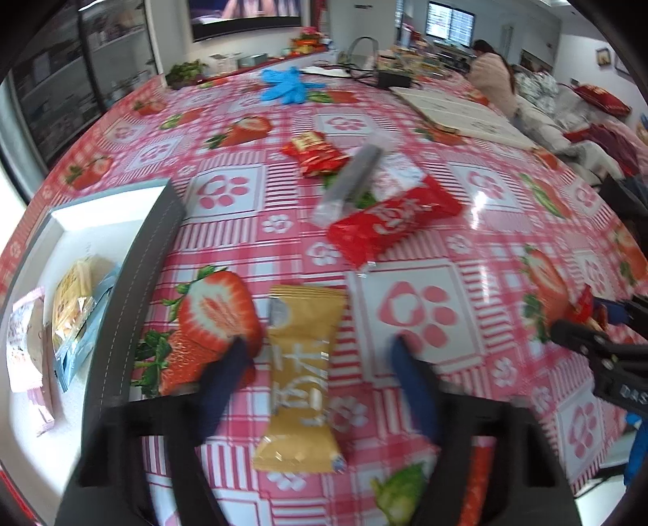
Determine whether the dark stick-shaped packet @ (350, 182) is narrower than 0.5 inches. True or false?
False
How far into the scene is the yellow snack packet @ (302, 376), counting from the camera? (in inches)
3.9 inches
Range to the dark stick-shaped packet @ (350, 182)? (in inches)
6.3 inches
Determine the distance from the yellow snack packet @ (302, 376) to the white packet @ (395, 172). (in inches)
6.1 inches
